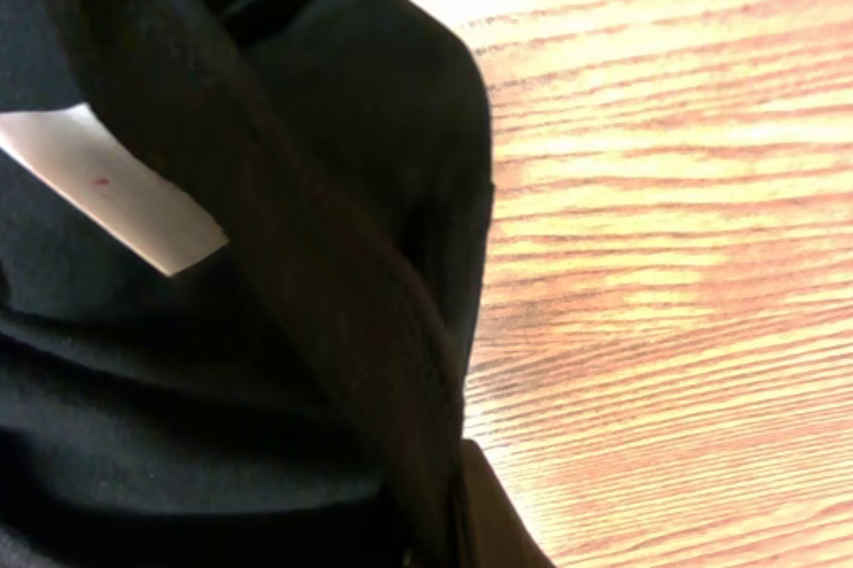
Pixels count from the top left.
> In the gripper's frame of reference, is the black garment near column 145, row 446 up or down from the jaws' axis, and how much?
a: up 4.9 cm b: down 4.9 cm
b: down 4.9 cm
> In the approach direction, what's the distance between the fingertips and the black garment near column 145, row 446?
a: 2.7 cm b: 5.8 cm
b: 5.8 cm
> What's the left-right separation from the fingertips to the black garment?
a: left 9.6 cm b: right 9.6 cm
a: left 9.6 cm
